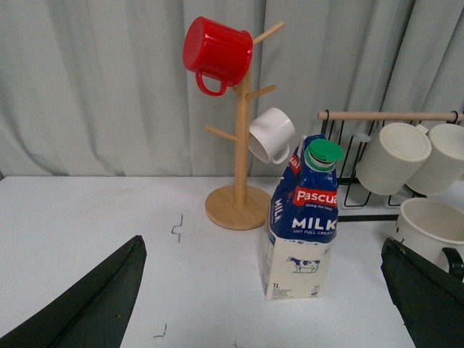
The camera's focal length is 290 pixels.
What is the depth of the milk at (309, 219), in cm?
31.5
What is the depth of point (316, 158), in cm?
28.2
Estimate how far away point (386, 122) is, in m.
0.505
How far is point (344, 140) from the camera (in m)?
0.559
